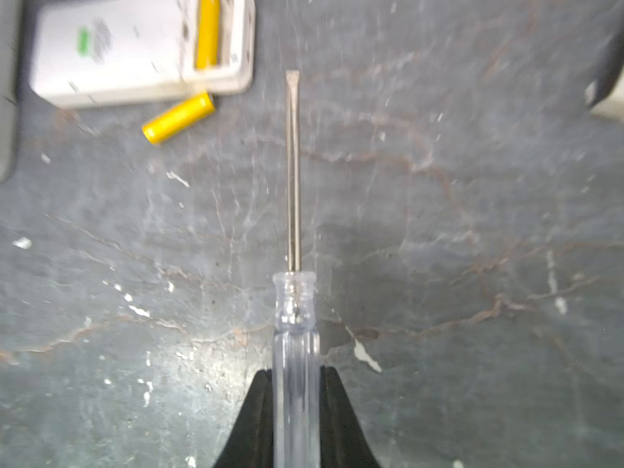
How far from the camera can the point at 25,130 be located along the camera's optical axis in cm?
16.8

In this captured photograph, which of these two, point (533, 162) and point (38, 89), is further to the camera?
point (38, 89)

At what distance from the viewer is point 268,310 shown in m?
0.134

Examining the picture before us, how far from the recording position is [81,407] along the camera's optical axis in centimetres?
14.2

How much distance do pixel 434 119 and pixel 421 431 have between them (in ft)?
0.445

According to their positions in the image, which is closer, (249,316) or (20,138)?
(249,316)

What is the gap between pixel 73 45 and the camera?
0.147 metres

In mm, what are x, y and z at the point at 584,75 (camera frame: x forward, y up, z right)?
(126, 67, 122)

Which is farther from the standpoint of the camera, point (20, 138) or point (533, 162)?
point (20, 138)

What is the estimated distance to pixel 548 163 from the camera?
0.409ft

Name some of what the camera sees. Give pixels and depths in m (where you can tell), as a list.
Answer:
- open remote (123,53): 0.141 m
- screwdriver (293,170)

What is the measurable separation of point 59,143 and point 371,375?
231mm

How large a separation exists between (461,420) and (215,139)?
0.580 ft

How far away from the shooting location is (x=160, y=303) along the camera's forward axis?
0.466 feet

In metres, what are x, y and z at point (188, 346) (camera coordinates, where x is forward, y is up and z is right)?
(0.137, -0.057, -0.067)

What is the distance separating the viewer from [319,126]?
5.51 inches

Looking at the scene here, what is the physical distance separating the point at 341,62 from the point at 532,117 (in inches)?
3.69

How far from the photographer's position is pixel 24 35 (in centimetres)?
17.7
